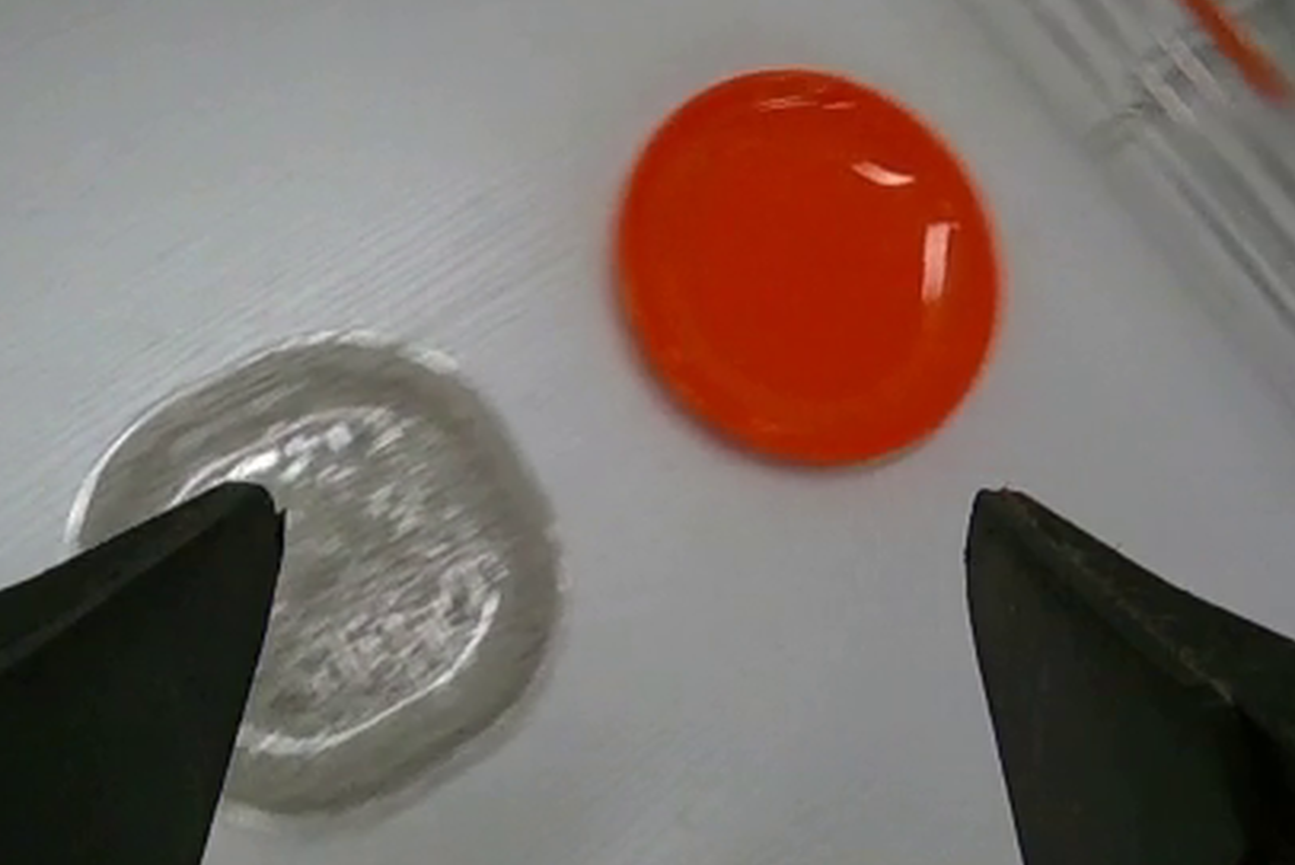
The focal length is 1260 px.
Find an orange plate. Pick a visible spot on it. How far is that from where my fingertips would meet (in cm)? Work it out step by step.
Where the fingertips would meet: pixel (613, 517), depth ~ 14.9 cm
Orange plate: pixel (805, 244), depth ~ 47.6 cm
Forward = object depth - fingertip depth = 47.6 - 14.9 = 32.7 cm
Right of the fingertips ~ 6.1 cm
Down from the fingertips ~ -6.7 cm
Total distance = sqrt(forward**2 + right**2 + down**2) = sqrt(32.7**2 + 6.1**2 + (-6.7)**2) = 33.9 cm
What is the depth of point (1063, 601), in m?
0.11
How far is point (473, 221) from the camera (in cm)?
45.3
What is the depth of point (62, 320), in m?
0.41
